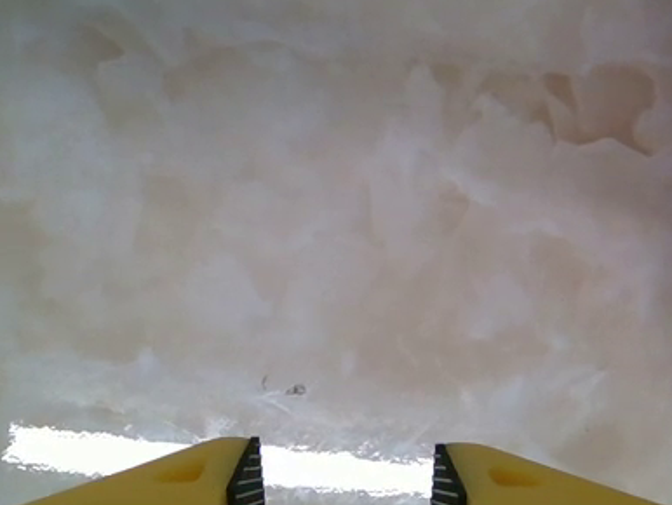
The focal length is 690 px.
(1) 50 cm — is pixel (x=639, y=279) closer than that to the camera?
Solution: Yes.
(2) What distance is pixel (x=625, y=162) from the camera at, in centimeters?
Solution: 21.6 cm.
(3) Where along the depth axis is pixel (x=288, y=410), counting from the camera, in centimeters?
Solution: 20.5 cm.
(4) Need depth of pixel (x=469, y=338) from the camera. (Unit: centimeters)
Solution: 21.5 cm.
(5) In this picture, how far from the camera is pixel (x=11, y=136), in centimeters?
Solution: 17.4 cm.
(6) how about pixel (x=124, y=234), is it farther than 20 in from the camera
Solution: No.
